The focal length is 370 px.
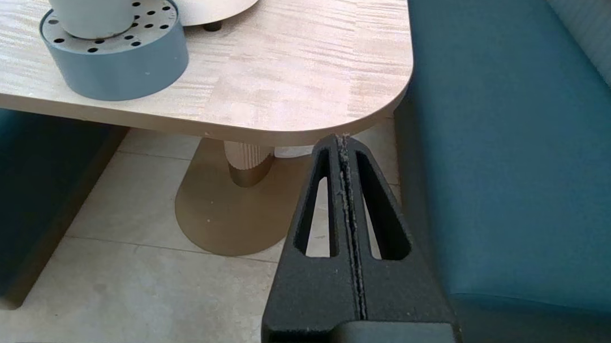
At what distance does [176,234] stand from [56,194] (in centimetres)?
32.4

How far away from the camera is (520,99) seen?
0.88 m

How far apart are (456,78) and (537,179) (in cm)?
33.9

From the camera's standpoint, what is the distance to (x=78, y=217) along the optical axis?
3.510 ft

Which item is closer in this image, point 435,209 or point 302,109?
point 302,109

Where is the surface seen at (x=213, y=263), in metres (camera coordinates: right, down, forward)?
(-0.256, 0.253, 1.004)

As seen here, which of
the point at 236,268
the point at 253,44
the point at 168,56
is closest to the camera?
the point at 168,56

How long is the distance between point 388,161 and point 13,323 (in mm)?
1113

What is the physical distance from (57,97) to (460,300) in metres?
0.61

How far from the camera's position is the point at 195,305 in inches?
36.67

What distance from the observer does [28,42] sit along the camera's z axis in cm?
38.6

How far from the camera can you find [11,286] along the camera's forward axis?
33.20 inches

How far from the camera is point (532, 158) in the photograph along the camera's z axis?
2.481ft

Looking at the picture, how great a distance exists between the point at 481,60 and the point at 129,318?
114.3 centimetres

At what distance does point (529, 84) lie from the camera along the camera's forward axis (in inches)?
36.27

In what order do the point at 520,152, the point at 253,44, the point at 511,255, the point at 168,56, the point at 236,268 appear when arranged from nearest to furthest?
the point at 168,56, the point at 253,44, the point at 511,255, the point at 520,152, the point at 236,268

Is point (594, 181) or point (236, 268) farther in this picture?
point (236, 268)

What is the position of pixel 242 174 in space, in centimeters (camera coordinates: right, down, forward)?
(-19.4, 0.9, 112.6)

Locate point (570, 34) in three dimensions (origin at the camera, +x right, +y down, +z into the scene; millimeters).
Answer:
(876, -454, 1171)

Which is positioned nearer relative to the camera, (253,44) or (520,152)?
(253,44)

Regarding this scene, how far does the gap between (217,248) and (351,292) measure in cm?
101.3

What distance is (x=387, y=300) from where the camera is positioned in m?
0.07

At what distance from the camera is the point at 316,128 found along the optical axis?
320 millimetres
